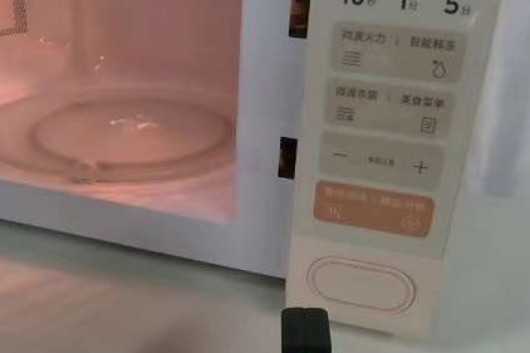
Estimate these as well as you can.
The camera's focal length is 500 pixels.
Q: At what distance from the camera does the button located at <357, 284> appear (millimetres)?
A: 263 millimetres
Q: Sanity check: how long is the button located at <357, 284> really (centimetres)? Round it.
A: 6 centimetres
